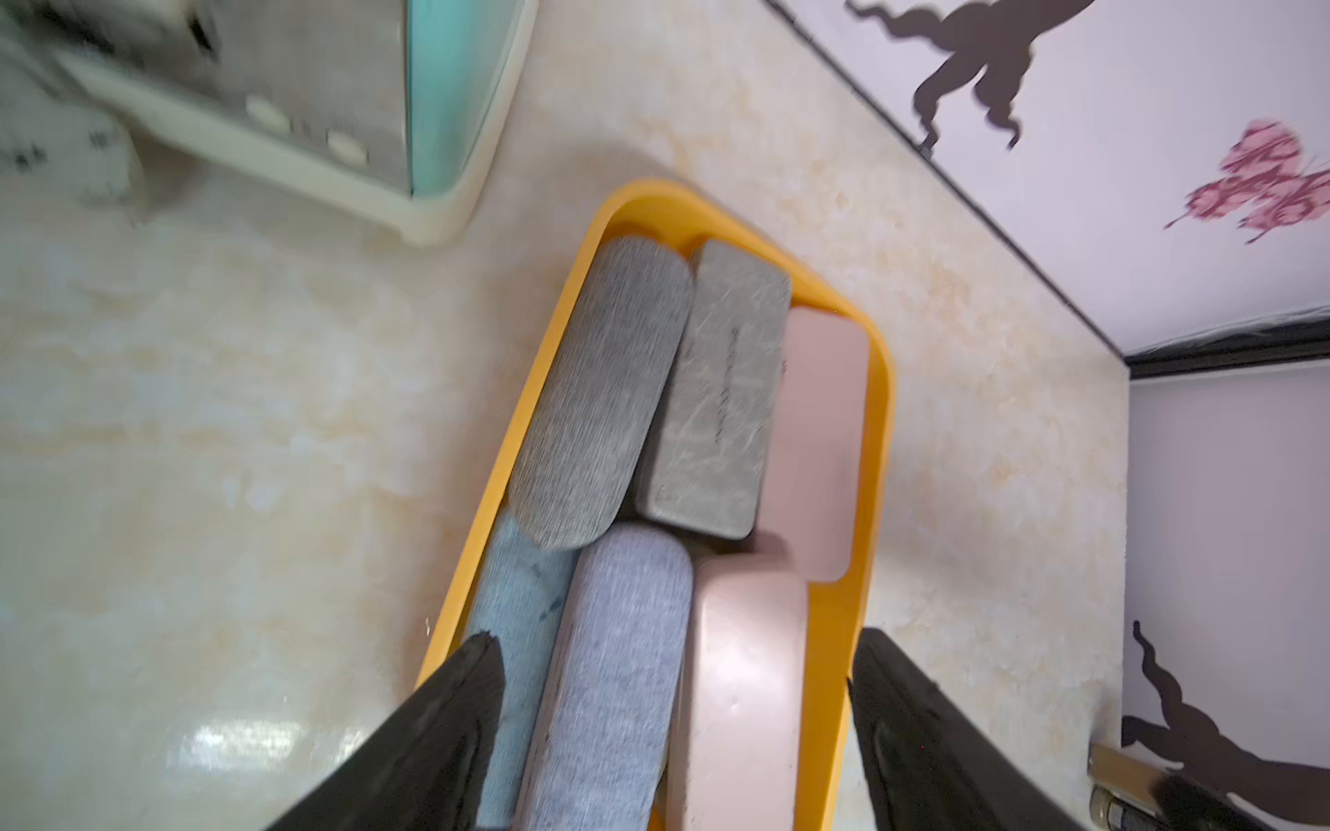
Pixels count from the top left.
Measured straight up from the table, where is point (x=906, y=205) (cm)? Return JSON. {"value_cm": 0.0}
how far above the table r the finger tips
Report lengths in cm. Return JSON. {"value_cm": 19.8}
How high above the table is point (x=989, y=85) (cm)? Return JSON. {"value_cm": 5.8}
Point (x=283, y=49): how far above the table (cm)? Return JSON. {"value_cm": 10.2}
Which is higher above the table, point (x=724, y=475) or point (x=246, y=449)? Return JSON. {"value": "point (x=724, y=475)"}
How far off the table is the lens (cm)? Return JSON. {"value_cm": 28.8}
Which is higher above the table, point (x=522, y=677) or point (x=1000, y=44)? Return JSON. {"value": "point (x=1000, y=44)"}
